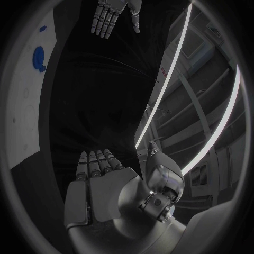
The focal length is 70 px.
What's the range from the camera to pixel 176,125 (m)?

2.472 m

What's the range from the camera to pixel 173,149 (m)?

2.659 m

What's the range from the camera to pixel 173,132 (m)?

2.632 m

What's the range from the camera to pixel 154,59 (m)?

0.737 m

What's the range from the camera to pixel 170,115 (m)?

2.452 m

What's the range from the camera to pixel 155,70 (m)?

0.819 m

